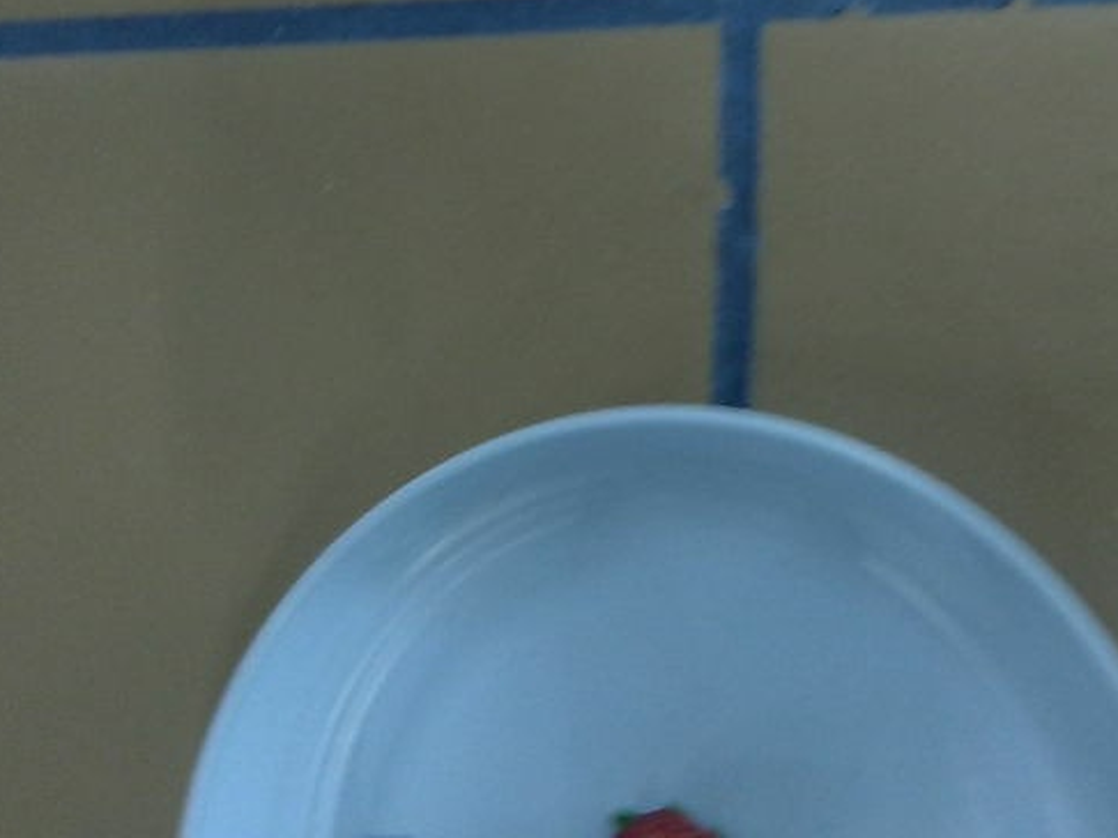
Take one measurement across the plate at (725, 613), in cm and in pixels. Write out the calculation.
Actual size: about 16.3 cm
Edges: (267, 622), (1096, 622)
Size in the image = 1096 - 267 = 829 px
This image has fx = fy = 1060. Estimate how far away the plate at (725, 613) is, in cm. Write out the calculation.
Distance from the camera = focal length * actual size / size in the image = 1060 * 16.3 / 829 = 20.8 cm
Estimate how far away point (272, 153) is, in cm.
26.0
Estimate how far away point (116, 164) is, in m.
0.266
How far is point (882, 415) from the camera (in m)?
0.230
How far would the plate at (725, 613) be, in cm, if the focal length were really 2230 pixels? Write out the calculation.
Distance from the camera = focal length * actual size / size in the image = 2230 * 16.3 / 829 = 43.8 cm
